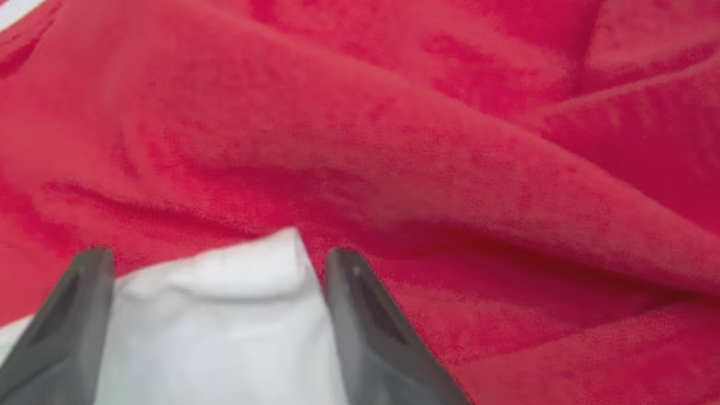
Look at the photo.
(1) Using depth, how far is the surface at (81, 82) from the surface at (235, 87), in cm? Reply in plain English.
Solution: Around 4.7 cm.
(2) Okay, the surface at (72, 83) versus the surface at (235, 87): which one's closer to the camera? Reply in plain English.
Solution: The nearer one is the surface at (235, 87).
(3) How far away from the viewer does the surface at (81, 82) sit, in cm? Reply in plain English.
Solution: It's about 12.3 cm away.
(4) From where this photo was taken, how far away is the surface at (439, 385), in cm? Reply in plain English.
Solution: Roughly 7.6 cm from the viewpoint.
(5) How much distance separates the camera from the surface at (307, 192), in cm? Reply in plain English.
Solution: About 10.6 cm.
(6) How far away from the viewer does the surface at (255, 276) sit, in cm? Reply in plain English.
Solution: Roughly 10.6 cm.
